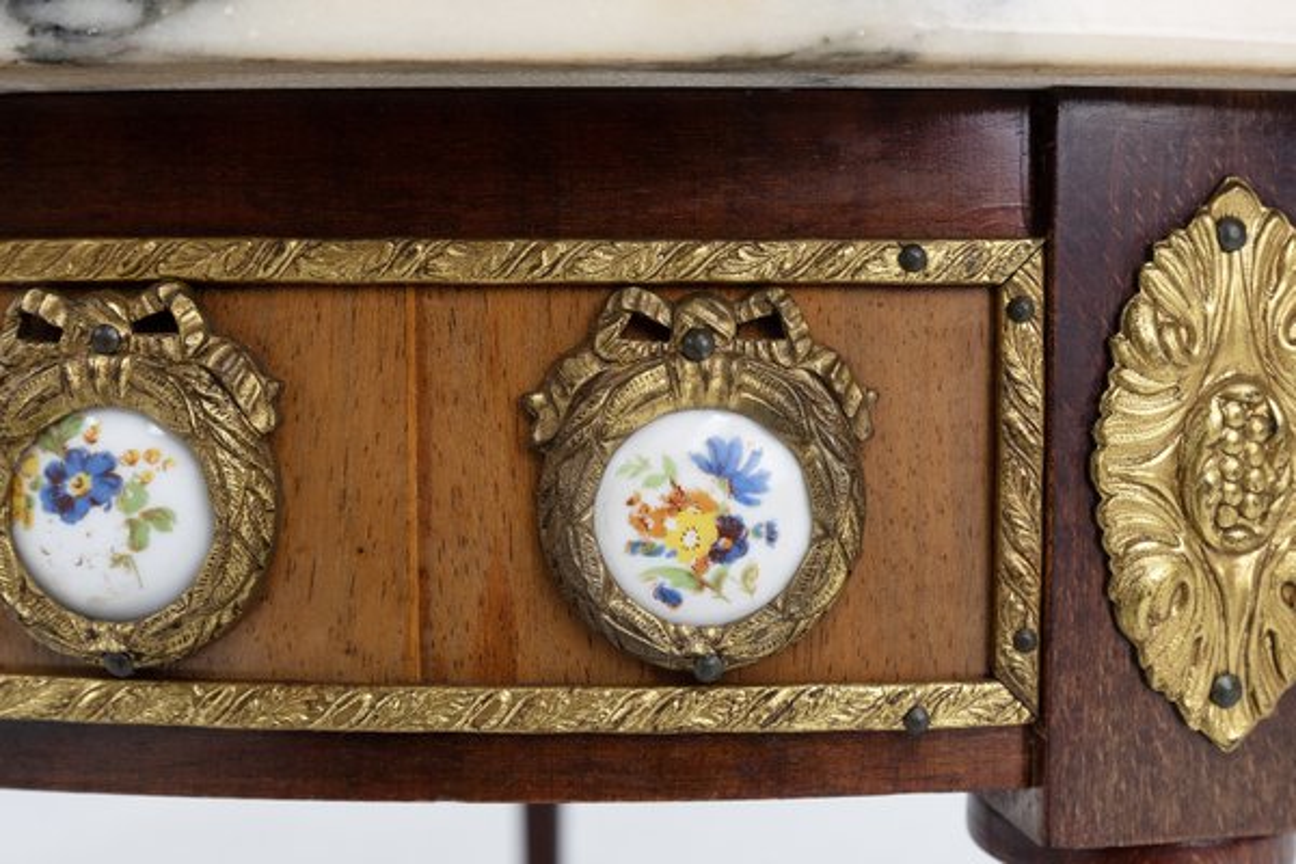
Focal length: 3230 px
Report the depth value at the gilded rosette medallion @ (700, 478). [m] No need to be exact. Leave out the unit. 0.62
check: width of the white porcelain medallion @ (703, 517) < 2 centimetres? no
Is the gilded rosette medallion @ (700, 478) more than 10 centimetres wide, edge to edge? no
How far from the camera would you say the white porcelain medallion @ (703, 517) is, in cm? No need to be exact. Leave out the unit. 62
